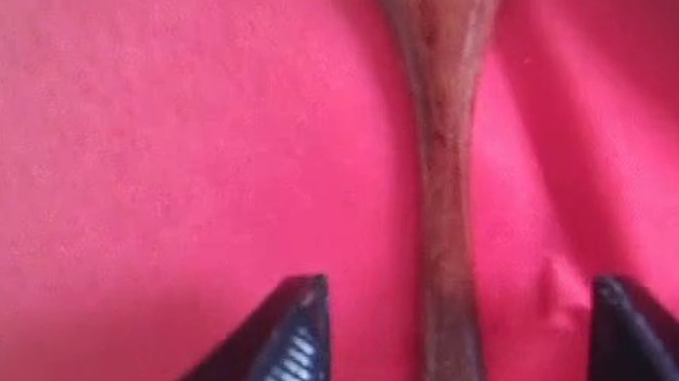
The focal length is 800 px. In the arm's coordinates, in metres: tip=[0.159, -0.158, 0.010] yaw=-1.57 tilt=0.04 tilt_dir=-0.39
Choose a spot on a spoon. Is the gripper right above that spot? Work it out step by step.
Spoon: pixel (435, 10)
Spot straight below the gripper: (465, 292)
Offset right in the picture ≈ -0.004 m
Offset up in the picture ≈ 0.047 m
Picture right, in the arm's axes = (cos(yaw), sin(yaw)) = (cos(-1.57), sin(-1.57)) = (0.001, -1.000)
Picture up, in the arm's axes = (-sin(yaw), cos(yaw)) = (1.000, 0.001)
Move = offset right × picture right + offset up × picture up = -0.004 × (0.001, -1.000) + 0.047 × (1.000, 0.001) = (0.047, 0.004) m
New position = tip + move = (0.159, -0.158) + (0.047, 0.004) = (0.206, -0.154) m
Distance to move = √(0.047² + 0.004²) = 0.047 m
Lined up (within 0.02 m)? 0.047 ≥ 0.02, so no
